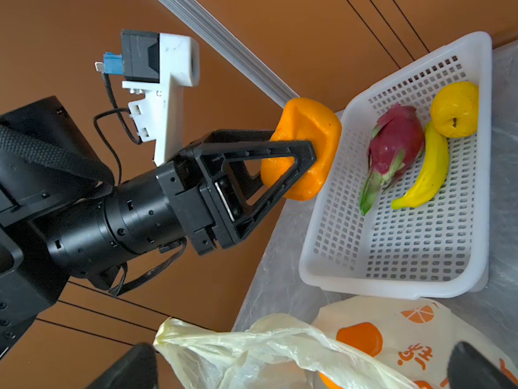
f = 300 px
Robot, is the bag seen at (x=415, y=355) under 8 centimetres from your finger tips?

nope

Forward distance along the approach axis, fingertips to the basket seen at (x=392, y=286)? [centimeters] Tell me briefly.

Looks like 17.6 centimetres.

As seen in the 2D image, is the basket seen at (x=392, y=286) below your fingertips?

Nope.

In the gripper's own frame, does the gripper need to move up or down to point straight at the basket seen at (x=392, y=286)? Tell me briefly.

Move the gripper down.

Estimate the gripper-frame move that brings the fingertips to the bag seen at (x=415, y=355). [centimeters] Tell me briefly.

It's 9.9 centimetres right, 14.4 centimetres down and 10.2 centimetres forward.

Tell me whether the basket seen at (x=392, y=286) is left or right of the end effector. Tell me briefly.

Going by the photo, right.

